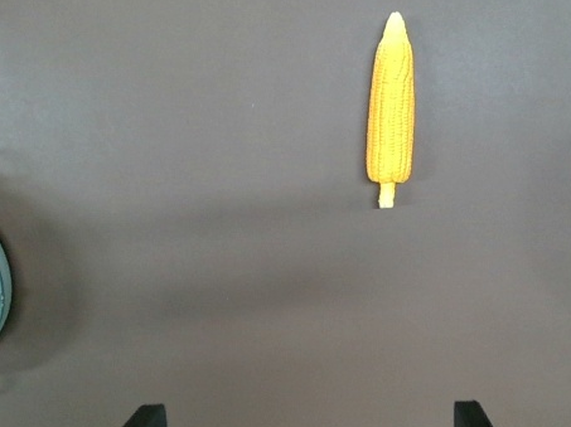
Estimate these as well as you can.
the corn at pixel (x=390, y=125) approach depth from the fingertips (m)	0.38
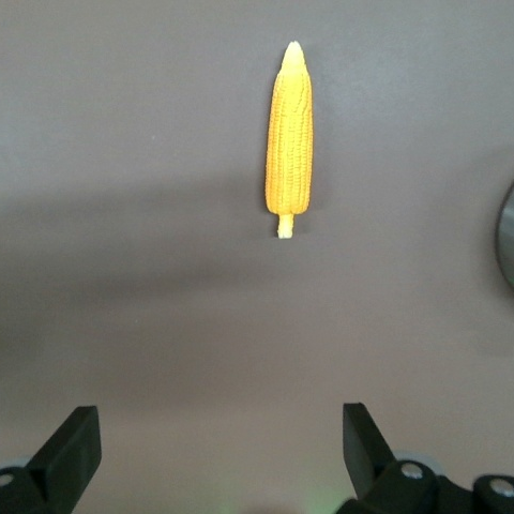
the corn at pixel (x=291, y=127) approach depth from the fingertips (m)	0.30
